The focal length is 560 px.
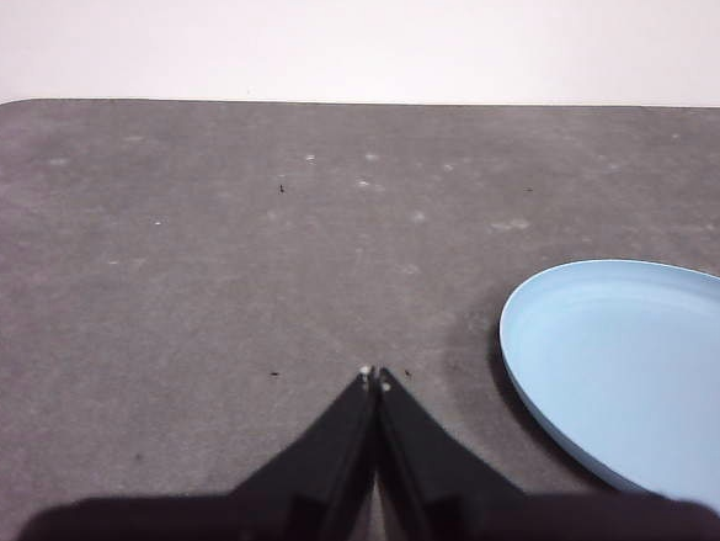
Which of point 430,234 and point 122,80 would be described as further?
point 122,80

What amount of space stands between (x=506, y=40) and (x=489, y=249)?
1.350 ft

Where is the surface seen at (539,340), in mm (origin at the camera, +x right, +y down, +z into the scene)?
(107, 42, 330)

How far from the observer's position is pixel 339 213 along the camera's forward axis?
0.47 metres

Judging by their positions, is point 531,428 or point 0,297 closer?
point 531,428

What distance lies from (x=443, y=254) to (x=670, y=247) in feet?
0.62

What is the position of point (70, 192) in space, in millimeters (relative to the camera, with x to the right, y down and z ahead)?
(-242, -65, 478)

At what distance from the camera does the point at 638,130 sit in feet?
2.29

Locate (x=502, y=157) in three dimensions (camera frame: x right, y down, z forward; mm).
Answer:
(155, -123, 604)

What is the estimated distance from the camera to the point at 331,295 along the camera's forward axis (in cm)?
36.8

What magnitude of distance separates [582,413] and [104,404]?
0.24 metres

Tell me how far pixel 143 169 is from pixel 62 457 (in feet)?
1.10

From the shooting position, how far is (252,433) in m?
0.27

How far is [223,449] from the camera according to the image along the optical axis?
260mm

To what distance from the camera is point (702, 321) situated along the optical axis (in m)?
0.35

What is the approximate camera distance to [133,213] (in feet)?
1.48

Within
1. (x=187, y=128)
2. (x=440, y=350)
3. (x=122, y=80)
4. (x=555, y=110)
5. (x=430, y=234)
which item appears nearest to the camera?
(x=440, y=350)

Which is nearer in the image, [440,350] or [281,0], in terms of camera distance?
[440,350]

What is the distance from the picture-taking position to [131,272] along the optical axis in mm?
380

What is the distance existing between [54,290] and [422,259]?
24.6cm

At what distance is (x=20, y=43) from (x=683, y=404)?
2.482 ft

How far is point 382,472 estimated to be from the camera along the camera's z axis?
110 millimetres

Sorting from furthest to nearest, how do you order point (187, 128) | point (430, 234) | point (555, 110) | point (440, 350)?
point (555, 110) > point (187, 128) > point (430, 234) > point (440, 350)
